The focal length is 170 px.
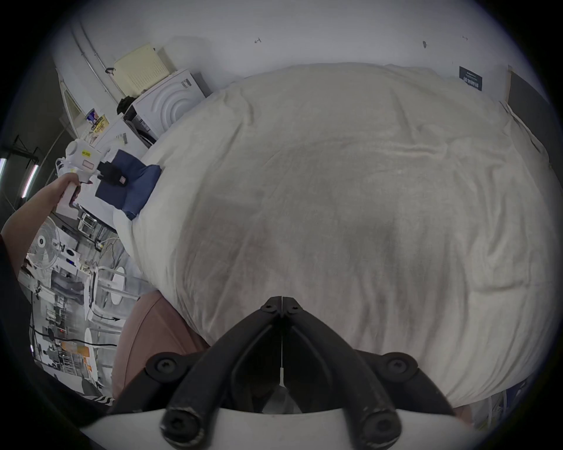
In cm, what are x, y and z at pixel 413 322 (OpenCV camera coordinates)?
(12.5, 9.2, 10.6)

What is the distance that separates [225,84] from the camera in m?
1.001

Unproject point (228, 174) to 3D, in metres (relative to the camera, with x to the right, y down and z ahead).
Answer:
(-0.090, -0.086, 0.266)

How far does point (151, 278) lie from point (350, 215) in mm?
369

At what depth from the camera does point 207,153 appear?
337 mm

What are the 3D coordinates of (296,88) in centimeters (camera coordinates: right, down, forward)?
(4.6, -41.9, 39.7)

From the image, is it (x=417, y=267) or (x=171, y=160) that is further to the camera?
(x=171, y=160)

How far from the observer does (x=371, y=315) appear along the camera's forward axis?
4.86 inches

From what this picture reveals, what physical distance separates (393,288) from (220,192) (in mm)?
264

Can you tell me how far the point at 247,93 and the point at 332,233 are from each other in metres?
0.674

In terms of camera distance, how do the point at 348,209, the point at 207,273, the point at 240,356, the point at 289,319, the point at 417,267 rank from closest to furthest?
the point at 240,356, the point at 289,319, the point at 417,267, the point at 348,209, the point at 207,273

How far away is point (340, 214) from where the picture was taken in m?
0.173

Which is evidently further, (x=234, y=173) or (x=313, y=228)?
(x=234, y=173)

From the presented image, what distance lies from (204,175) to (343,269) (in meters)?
0.292

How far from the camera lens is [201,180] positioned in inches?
11.38

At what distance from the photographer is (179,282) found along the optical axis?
0.207 m

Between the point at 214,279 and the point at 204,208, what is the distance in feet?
0.389

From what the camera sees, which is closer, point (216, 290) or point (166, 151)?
point (216, 290)

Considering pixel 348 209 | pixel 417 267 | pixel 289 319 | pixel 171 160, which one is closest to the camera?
pixel 289 319

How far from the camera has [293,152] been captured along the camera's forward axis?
24.0cm

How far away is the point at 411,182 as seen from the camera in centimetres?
16.1

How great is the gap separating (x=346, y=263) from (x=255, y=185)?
0.159m

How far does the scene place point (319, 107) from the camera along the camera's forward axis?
0.292 metres
